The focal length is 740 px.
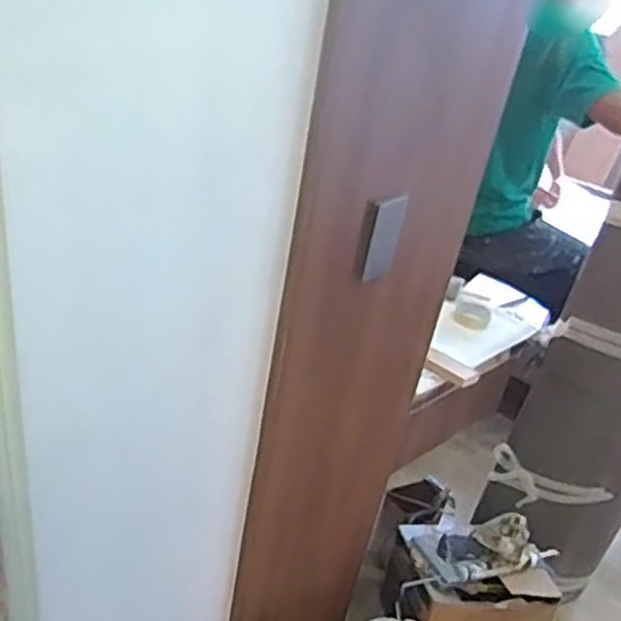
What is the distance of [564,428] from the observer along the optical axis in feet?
6.189

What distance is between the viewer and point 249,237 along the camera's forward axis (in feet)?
3.208

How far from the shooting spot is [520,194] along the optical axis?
2113 millimetres

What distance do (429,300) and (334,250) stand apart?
31.8cm

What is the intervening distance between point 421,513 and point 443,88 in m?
1.260

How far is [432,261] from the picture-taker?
1253 millimetres

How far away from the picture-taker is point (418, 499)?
2021mm

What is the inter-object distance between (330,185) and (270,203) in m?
0.085

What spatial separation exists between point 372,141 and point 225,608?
84.5 cm

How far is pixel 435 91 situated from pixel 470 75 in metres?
0.070

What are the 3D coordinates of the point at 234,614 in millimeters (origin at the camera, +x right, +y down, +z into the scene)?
(-141, 576, 1328)

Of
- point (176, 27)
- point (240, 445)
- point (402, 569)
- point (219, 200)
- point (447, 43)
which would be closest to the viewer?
point (176, 27)

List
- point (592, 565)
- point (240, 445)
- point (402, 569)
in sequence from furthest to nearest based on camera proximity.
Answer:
point (592, 565)
point (402, 569)
point (240, 445)

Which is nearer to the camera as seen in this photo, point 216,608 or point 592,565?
point 216,608

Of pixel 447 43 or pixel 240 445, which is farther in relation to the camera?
pixel 240 445

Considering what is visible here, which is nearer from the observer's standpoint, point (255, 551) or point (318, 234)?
point (318, 234)

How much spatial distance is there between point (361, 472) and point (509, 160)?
1.025m

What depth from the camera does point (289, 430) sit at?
3.916 feet

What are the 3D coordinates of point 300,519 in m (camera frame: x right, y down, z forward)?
(-0.017, 0.386, 1.330)

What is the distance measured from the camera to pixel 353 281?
111.6 cm

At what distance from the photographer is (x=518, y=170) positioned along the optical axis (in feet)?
6.821

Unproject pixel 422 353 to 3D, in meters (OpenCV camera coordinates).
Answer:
(0.200, 0.084, 1.390)

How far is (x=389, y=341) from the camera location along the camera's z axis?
1278 millimetres
